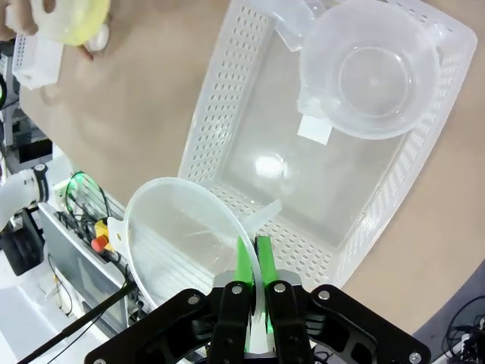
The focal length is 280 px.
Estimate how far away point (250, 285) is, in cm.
10.5
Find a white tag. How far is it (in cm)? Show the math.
Pixel: (315, 129)
Edges: (300, 124), (329, 133)
Size in the image = √((329 − 300)² + (133 − 124)²) = 30 px
True size ≈ 3.4 cm
Depth = focal length × true size / size in the image = 280 × 3.4 / 30 = 31.7 cm
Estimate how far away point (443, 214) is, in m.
0.250
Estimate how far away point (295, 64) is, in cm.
28.5
